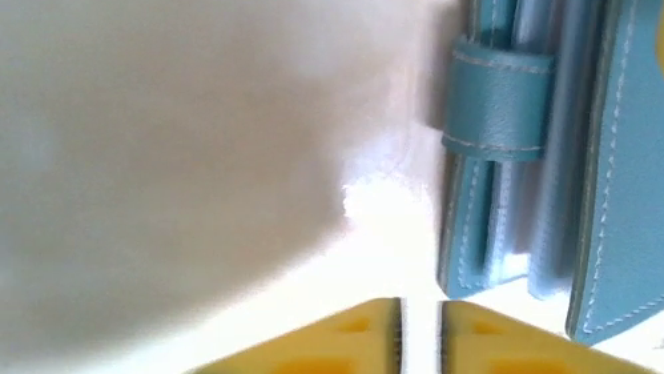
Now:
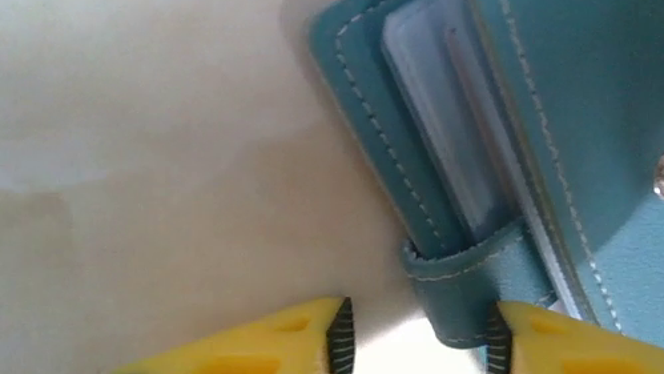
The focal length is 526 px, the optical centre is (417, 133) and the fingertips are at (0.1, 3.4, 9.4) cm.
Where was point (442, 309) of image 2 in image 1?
[462, 99]
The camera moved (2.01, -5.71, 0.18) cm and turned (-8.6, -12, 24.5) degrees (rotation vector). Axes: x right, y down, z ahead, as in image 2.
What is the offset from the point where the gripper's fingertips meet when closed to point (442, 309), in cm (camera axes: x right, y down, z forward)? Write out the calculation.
Same point in image 1: (462, 99)
Lens distortion: small
Corrected for the turn = (462, 99) rotated by (8.6, 12, -24.5) degrees = (539, -23)
Disparity in y = -23 - 309 = -332 px
Pixels from centre = -23 - 133 = -156 px
Depth = (focal length × move down - pixels from centre × move ahead) / disparity = (526 × (-5.71) - (-156) × 0.18) / (-332) = (-3003.46 - (-28.08)) / (-332) = -2975.38 / (-332) = 9.0 cm
Right of the camera = (x - centre x) × depth / focal length = (442 - 417) × 9.0 / 526 = 0.4 cm
Down from the camera = (y - centre y) × depth / focal length = (309 - 133) × 9.0 / 526 = 3.0 cm
Offset = (right, down, depth) - fingertips = (0.4, 3.0, 9.0) - (0.1, 3.4, 9.4) = (0.3, -0.4, -0.4) cm
Between the fingers? yes
